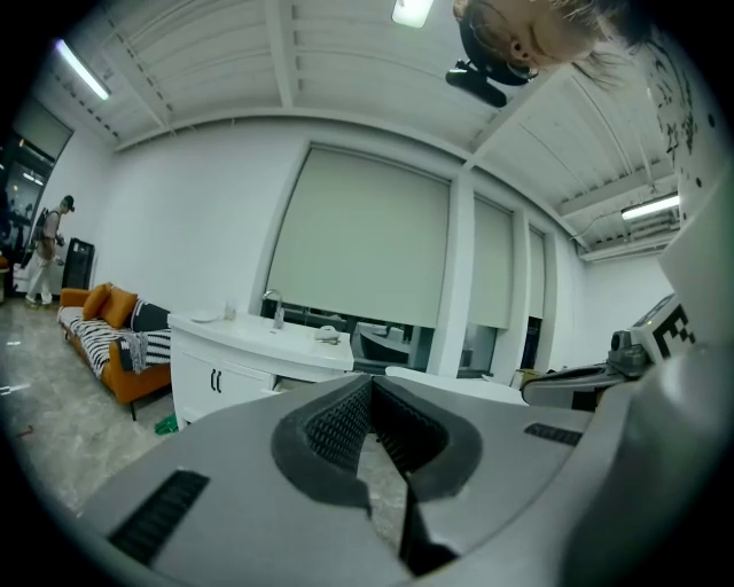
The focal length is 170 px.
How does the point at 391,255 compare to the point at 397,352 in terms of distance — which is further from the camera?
the point at 397,352

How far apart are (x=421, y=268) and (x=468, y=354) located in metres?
1.298

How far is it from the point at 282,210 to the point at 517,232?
8.719 ft

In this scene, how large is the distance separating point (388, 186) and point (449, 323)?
140.2cm

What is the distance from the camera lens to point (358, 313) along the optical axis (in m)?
1.418

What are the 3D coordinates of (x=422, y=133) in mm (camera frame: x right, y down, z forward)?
(506, -1522, 1281)

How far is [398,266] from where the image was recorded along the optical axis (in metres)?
1.499

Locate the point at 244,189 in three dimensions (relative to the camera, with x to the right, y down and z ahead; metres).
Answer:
(-1.034, -0.842, 1.124)

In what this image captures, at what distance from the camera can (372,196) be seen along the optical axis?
1.491 metres

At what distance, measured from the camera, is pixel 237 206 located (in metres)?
1.110

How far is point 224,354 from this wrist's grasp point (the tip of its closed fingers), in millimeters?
925

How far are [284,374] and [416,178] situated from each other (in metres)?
2.008

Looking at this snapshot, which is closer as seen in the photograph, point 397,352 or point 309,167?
point 309,167

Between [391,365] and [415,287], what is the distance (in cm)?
91.3

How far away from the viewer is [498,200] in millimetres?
1709

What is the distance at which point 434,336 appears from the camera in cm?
154.4

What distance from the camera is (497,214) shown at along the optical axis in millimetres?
1776

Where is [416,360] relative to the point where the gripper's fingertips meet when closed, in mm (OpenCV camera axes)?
(510, 713, 1688)

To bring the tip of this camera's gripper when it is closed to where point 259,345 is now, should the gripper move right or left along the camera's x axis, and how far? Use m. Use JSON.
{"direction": "left", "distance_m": 0.490}

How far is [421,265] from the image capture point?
1541 millimetres

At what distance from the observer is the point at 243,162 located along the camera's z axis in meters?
1.125

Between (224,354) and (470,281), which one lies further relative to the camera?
(470,281)

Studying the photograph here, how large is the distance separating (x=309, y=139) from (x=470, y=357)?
9.937 feet

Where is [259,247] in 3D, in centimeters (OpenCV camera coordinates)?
(-81.8, -32.9, 113.7)

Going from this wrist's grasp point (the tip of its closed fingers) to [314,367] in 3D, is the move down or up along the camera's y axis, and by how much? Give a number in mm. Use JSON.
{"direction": "down", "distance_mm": 294}
